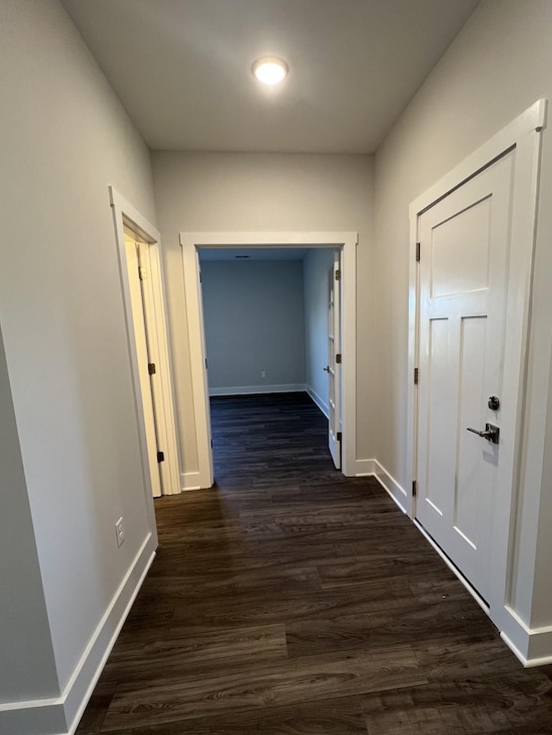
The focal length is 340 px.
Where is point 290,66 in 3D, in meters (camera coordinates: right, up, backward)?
(0.08, 1.54, -1.85)

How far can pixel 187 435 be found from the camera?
2943 millimetres

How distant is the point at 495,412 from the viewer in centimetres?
144

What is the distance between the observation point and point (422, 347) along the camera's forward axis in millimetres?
2098

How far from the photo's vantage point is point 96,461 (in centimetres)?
153

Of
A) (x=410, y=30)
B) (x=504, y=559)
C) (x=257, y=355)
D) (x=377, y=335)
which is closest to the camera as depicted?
(x=504, y=559)

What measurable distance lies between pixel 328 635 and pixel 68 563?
3.64ft

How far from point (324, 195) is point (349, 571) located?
2670 millimetres

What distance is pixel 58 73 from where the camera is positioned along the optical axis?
1.47 metres

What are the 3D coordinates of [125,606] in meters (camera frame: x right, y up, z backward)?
(-0.73, -1.18, -1.68)

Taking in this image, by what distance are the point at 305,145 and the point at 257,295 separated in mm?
4180

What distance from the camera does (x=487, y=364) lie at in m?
1.49

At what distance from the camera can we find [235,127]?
7.82 ft

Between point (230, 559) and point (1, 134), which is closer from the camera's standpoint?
point (1, 134)

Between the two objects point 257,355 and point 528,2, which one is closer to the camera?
point 528,2

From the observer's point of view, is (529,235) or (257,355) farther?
(257,355)

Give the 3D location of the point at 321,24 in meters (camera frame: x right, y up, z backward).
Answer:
(0.21, 1.51, -1.59)

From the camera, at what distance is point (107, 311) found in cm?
176

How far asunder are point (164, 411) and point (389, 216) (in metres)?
2.26

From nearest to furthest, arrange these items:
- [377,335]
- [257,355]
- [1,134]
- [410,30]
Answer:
[1,134]
[410,30]
[377,335]
[257,355]

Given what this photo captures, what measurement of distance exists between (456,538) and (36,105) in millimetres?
2631

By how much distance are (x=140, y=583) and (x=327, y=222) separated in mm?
2774

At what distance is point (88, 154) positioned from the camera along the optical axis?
1.68m
